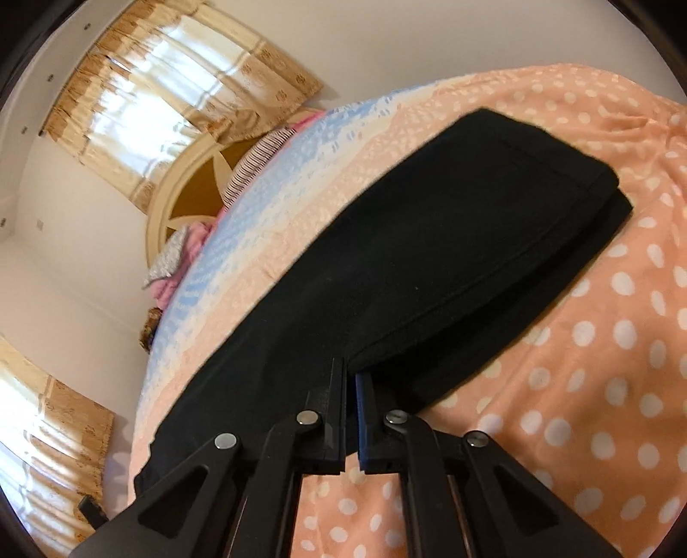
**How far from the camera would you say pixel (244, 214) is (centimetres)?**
The depth is 78.9cm.

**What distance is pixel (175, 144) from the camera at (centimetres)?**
Maybe 131.1cm.

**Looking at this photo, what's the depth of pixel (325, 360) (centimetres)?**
Somewhere near 14.9cm.

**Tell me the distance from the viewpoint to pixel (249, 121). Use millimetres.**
That's 1349mm.

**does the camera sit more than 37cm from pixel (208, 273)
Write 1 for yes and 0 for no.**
1

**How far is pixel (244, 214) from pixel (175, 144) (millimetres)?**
I'd say 1244mm.

